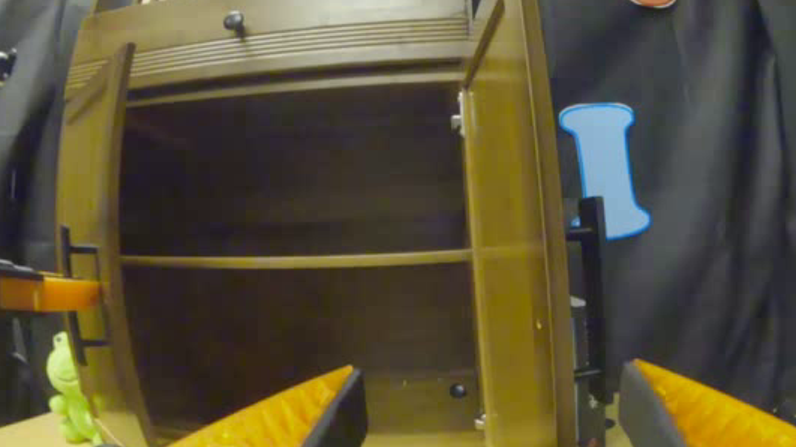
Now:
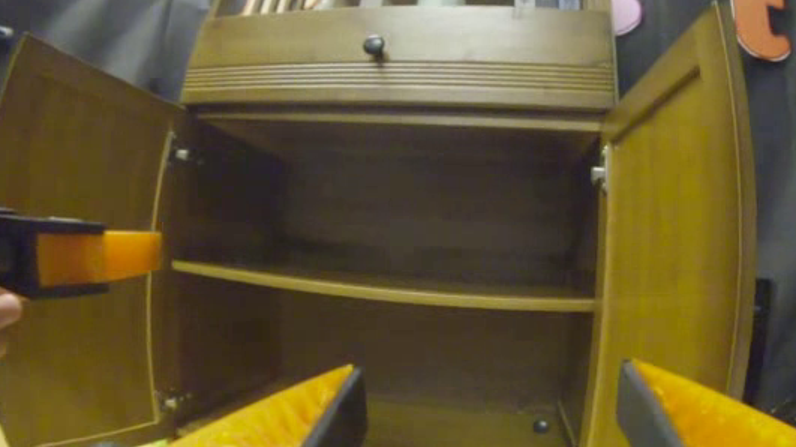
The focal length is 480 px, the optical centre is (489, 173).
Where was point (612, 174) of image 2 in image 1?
[467, 120]
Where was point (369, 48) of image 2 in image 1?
[229, 24]
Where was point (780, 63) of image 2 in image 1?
[666, 10]
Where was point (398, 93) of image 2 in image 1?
[260, 64]
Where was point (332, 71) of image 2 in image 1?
[199, 50]
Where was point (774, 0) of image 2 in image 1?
out of view
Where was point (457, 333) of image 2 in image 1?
[363, 303]
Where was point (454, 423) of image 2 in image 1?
[373, 394]
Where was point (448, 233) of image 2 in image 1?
[340, 204]
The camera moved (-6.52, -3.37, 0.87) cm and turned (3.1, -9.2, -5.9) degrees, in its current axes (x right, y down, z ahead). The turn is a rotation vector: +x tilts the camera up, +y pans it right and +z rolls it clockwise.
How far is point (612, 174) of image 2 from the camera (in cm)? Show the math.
Same point in image 1: (467, 120)
Lens distortion: small
Without the rotation = (467, 120) rotated by (-3.1, 9.2, 5.9) degrees = (548, 148)
Disparity in x = 548 - 612 = -64 px
Pixels from centre = 548 - 489 = 59 px
Depth = (focal length * move right - pixels from centre * move ahead) / disparity = (480 * (-6.52) - 59 * 0.87) / (-64) = (-3129.6 - 51.33) / (-64) = -3180.93 / (-64) = 49.7 cm
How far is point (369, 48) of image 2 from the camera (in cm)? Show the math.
Same point in image 1: (229, 24)
Lens distortion: too large to triangulate
Estimated depth: about 53.6 cm
